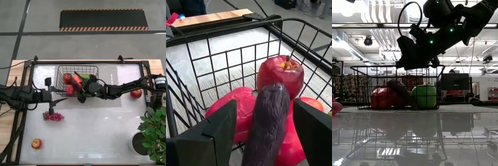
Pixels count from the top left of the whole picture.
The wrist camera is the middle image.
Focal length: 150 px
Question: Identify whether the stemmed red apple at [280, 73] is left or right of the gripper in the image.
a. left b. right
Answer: b

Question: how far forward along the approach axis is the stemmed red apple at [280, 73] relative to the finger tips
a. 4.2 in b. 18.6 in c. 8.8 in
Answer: a

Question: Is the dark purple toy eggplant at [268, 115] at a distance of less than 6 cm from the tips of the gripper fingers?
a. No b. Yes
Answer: b

